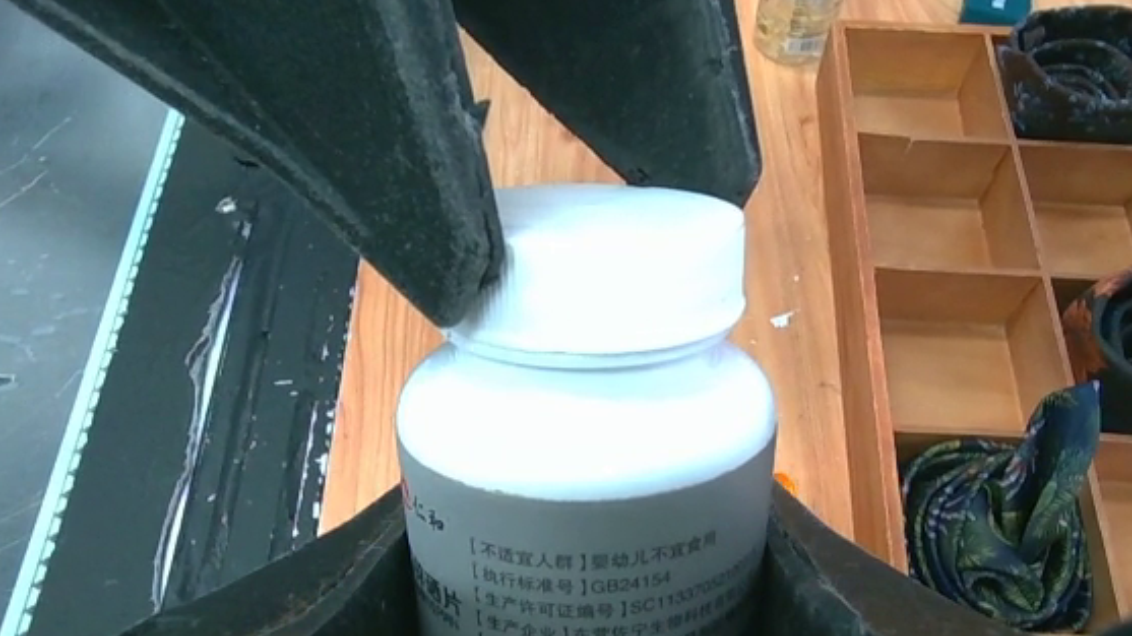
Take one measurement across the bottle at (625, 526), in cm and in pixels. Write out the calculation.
Real size: about 4.5 cm
Edges: (407, 526), (765, 526)
Apparent size = 765 - 407 = 358 px
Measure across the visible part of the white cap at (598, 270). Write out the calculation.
Real size: about 2.8 cm
Edges: (502, 270), (742, 270)
Apparent size = 742 - 502 = 240 px
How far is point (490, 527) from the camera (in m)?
0.088
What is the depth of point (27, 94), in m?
0.475
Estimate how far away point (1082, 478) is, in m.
0.286
